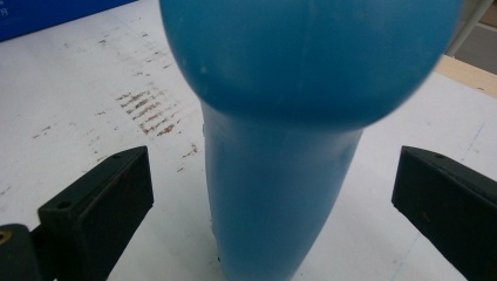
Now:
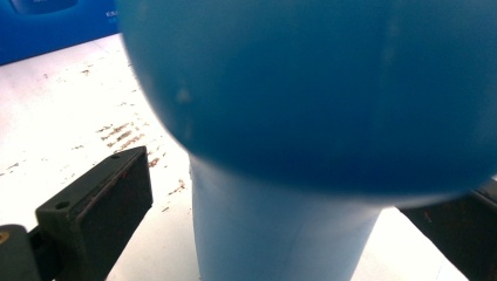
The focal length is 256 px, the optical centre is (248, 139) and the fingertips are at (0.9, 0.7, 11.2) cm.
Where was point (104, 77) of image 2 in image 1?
[121, 47]
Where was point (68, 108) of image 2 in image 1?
[89, 77]
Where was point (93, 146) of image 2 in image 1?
[114, 113]
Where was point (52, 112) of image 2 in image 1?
[75, 81]
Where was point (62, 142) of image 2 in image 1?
[86, 108]
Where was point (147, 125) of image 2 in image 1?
[162, 94]
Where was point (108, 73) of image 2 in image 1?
[124, 43]
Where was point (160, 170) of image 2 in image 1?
[174, 135]
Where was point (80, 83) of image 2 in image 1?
[99, 53]
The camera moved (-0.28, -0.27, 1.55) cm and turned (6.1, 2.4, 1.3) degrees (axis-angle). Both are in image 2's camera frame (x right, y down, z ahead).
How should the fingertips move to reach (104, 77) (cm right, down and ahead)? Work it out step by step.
Same point in image 1: (121, 47)
Lens distortion: small
Without the rotation = (121, 47) rotated by (-6.1, -2.4, -1.3) degrees = (110, 78)
Shift in x = 110 - 104 = 6 px, too small to triangulate
Depth by eye ~ 28.9 cm
Right of the camera = (x - centre x) * depth / focal length = (104 - 248) * 28.9 / 256 = -16.3 cm
Down from the camera = (y - centre y) * depth / focal length = (77 - 139) * 28.9 / 256 = -7.0 cm
Offset = (right, down, depth) - fingertips = (-16.3, -7.0, 28.9) - (0.9, 0.7, 11.2) = (-17.2, -7.7, 17.7) cm
Between the fingers? no
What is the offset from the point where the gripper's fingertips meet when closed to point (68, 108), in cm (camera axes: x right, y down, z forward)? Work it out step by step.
Same point in image 1: (89, 77)
Lens distortion: small
Without the rotation = (89, 77) rotated by (-6.1, -2.4, -1.3) degrees = (76, 108)
Shift in x = 76 - 68 = 8 px, too small to triangulate
Depth by eye ~ 24.7 cm
Right of the camera ~ -17.5 cm
Down from the camera ~ -3.1 cm
Offset = (right, down, depth) - fingertips = (-17.5, -3.1, 24.7) - (0.9, 0.7, 11.2) = (-18.4, -3.8, 13.5) cm
Between the fingers? no
